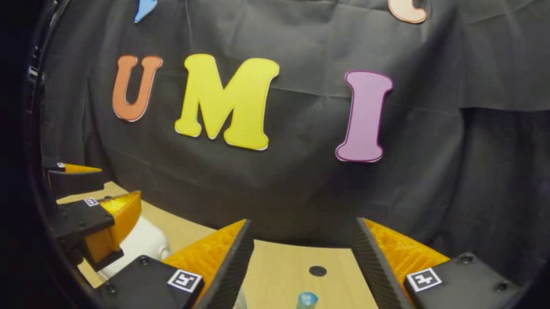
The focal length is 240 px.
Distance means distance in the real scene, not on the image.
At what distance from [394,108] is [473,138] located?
1.188ft

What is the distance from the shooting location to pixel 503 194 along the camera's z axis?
0.514 meters

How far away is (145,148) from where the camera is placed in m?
0.827

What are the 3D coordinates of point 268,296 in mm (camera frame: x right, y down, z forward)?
(-29, 416, 522)

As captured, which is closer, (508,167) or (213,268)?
(213,268)

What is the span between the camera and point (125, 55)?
763 mm

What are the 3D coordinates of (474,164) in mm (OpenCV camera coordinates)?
(705, 58, 651)

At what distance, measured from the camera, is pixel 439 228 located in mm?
746

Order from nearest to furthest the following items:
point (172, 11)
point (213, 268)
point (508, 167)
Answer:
1. point (213, 268)
2. point (508, 167)
3. point (172, 11)

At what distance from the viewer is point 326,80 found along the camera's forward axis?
2.238ft

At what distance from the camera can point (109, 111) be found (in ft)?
2.710

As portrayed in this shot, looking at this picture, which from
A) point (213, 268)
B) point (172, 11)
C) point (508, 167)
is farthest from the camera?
point (172, 11)

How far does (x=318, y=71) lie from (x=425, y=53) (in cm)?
37.5

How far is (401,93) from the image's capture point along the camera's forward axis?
2.160ft

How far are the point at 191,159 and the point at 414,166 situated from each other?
2.460ft

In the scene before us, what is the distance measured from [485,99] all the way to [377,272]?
0.871 m

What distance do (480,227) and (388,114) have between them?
57.5 cm

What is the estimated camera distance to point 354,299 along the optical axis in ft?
1.694

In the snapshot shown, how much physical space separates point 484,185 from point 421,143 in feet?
1.003

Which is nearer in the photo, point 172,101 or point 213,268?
point 213,268

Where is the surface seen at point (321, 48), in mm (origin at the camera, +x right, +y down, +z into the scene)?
(137, -367, 666)

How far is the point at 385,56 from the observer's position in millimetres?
641

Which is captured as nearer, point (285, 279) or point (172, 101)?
point (285, 279)
